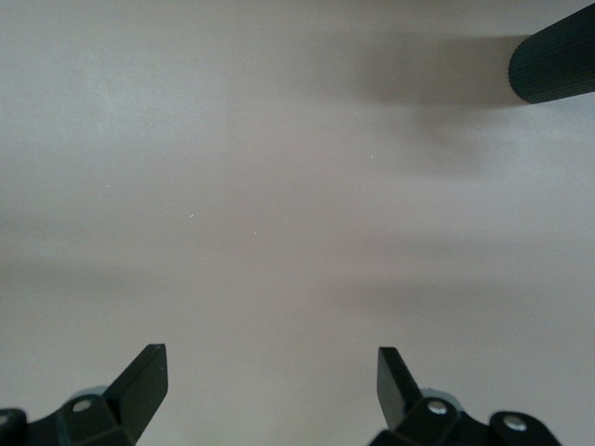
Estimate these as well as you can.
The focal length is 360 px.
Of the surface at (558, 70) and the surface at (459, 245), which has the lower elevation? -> It's the surface at (459, 245).
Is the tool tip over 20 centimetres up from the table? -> Yes.
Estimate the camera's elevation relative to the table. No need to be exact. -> It's 54 centimetres up.
